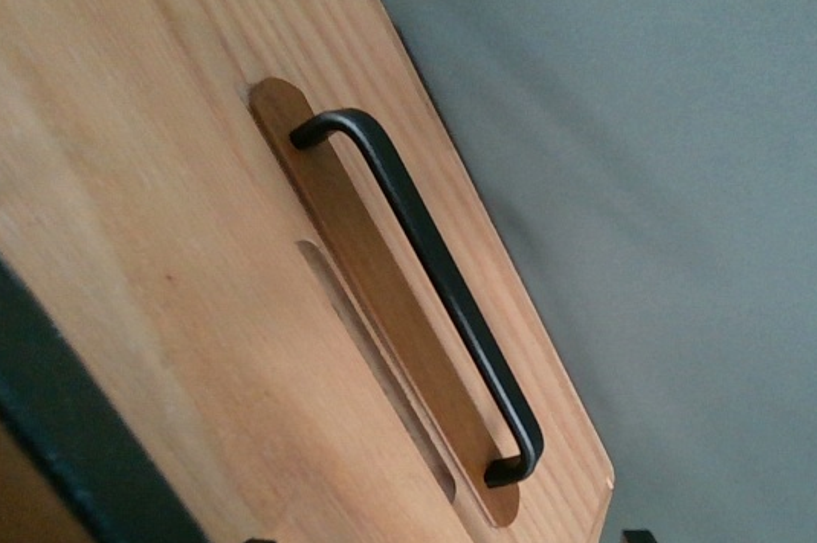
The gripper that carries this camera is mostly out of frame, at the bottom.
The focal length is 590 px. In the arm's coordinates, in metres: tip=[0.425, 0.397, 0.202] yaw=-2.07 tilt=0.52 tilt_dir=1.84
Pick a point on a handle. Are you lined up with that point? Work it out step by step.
Handle: at (355, 124)
Where the gripper would land: (610, 260)
Offset right in the image ≈ -0.068 m
Offset up in the image ≈ 0.092 m
Image right, in the arm's axes = (cos(yaw), sin(yaw)) = (cos(-2.07), sin(-2.07)) = (-0.479, -0.878)
Image up, in the arm's axes = (-sin(yaw), cos(yaw)) = (0.878, -0.479)
Move = offset right · image right + offset up · image up = -0.068 · (-0.479, -0.878) + 0.092 · (0.878, -0.479) = (0.113, 0.016) m
New position = tip + move = (0.425, 0.397) + (0.113, 0.016) = (0.538, 0.413) m
Length of the move = √(0.113² + 0.016²) = 0.114 m
Lined up (within 0.02 m)? 0.114 ≥ 0.02, so no
